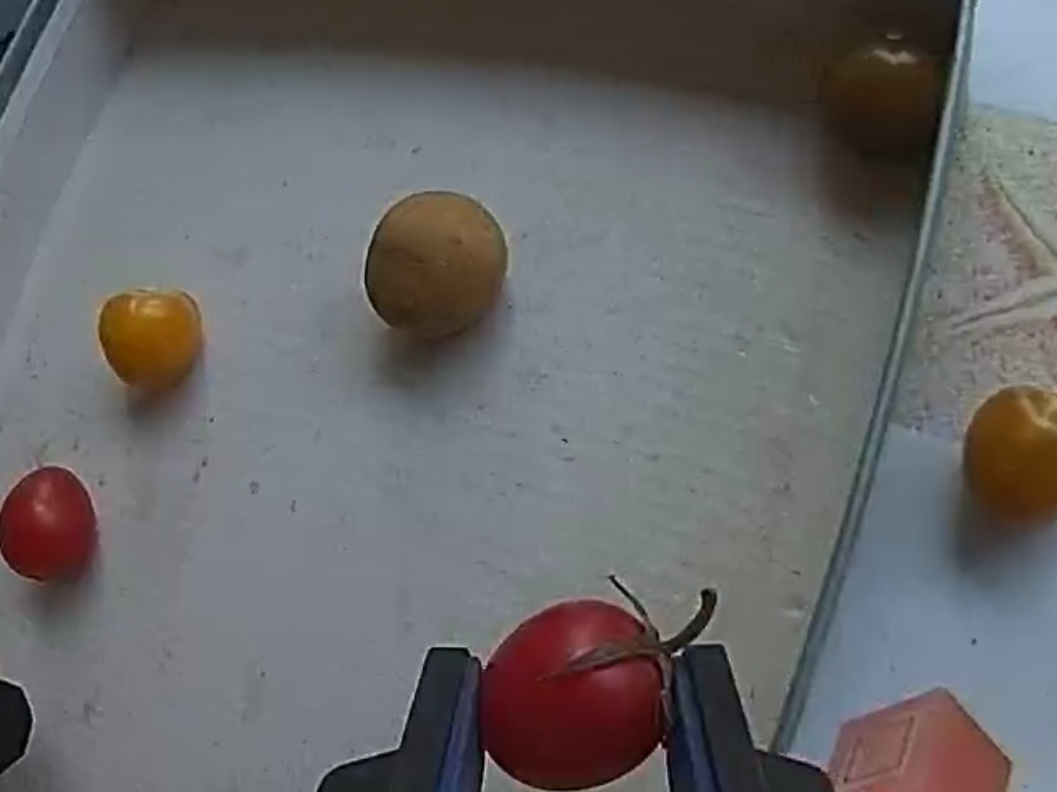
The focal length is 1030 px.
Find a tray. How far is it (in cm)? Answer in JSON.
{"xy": [228, 80], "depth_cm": 22.3}
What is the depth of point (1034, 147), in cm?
16.5
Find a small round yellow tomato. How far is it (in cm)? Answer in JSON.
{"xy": [155, 335], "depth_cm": 19.1}
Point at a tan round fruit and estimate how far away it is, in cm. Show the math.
Pixel: (431, 268)
Opposite edges: (413, 333), (459, 194)
Size in pixels = sqrt((459 - 413)^2 + (333 - 194)^2) = 146 px
Physical size ≈ 2.5 cm
Distance from the camera = focal length * physical size / size in pixels = 1030 * 2.5 / 146 = 17.6 cm
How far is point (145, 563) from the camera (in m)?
0.197
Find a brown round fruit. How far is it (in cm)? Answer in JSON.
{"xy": [886, 87], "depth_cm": 15.4}
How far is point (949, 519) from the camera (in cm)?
15.6
